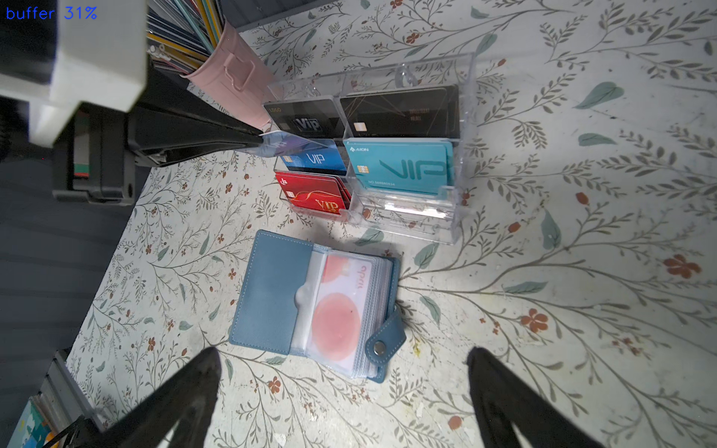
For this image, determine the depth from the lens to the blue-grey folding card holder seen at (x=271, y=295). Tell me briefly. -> 0.245 m, roughly.
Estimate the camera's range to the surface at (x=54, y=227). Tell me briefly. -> Roughly 0.483 m.
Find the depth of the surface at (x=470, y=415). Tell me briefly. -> 0.188 m, roughly.
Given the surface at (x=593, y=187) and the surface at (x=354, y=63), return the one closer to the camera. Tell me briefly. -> Looks like the surface at (x=593, y=187).
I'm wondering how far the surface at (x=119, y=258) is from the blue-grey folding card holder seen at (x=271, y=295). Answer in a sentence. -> I'd say 0.464 m.
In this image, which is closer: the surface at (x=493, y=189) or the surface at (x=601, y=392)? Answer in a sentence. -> It looks like the surface at (x=601, y=392) is nearer.
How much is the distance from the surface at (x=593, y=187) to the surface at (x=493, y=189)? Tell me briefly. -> Looks like 0.068 m.
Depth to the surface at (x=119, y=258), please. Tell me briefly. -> Maybe 0.506 m.
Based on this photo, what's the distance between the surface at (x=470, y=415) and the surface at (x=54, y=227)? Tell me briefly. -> Approximately 0.727 m.
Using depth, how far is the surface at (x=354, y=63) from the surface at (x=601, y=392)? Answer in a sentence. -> I get 0.397 m.
